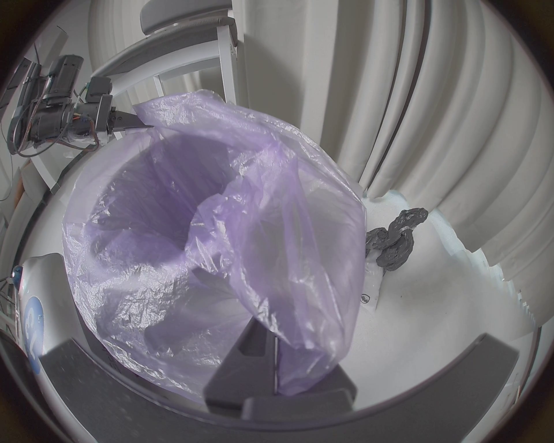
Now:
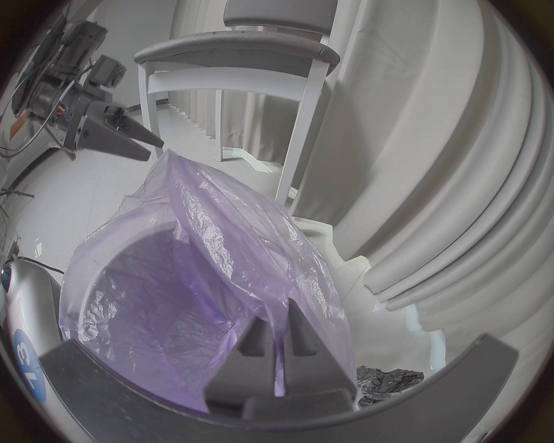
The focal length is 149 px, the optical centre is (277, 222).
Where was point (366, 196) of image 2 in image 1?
[305, 107]
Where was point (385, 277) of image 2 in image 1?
[351, 163]
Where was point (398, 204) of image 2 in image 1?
[325, 95]
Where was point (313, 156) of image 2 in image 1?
[250, 95]
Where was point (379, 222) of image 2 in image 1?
[320, 117]
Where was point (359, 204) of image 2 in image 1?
[303, 117]
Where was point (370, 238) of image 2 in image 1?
[322, 135]
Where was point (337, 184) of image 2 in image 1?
[280, 110]
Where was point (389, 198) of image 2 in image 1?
[318, 96]
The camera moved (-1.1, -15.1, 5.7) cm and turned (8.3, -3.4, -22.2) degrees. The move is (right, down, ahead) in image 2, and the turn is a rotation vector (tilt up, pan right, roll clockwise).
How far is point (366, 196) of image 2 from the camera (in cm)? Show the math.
In image 1: (305, 107)
Lens distortion: too large to triangulate
Depth ~ 33.4 cm
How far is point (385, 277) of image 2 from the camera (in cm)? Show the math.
In image 1: (351, 163)
Lens distortion: too large to triangulate
Depth ~ 30.6 cm
